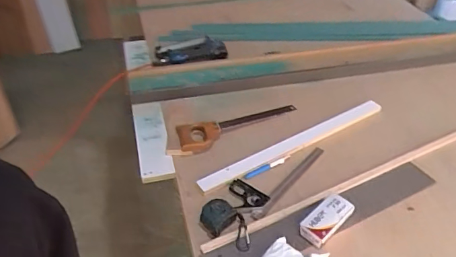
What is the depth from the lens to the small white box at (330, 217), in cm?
87.9
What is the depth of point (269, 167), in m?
1.016
